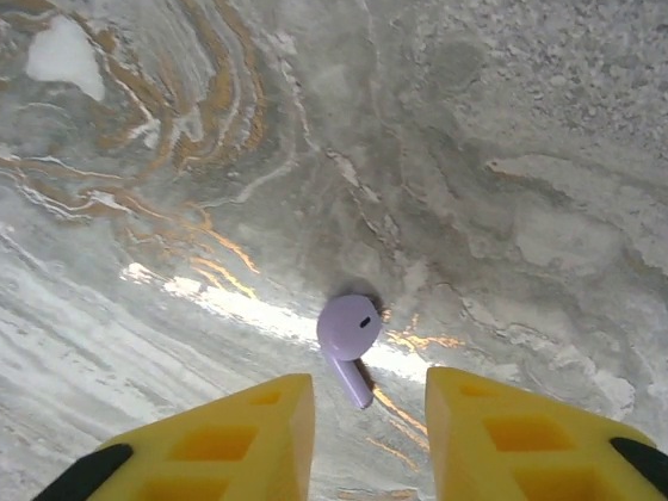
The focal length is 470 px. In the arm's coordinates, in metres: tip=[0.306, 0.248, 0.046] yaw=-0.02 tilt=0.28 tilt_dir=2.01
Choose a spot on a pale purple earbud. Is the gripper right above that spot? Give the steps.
Pale purple earbud: at (347, 321)
Spot straight below the gripper: (382, 328)
Offset right in the picture ≈ -0.009 m
Offset up in the picture ≈ 0.002 m
Picture right, in the arm's axes = (cos(yaw), sin(yaw)) = (cos(-0.02), sin(-0.02)) = (1.000, -0.020)
Picture up, in the arm's axes = (-sin(yaw), cos(yaw)) = (0.020, 1.000)
Move = offset right × picture right + offset up × picture up = -0.009 × (1.000, -0.020) + 0.002 × (0.020, 1.000) = (-0.009, 0.002) m
Goal = tip + move = (0.306, 0.248) + (-0.009, 0.002) = (0.297, 0.250) m
Distance to move = √((-0.009)² + 0.002²) = 0.009 m
Lined up (within 0.02 m)? 0.009 < 0.02, so yes
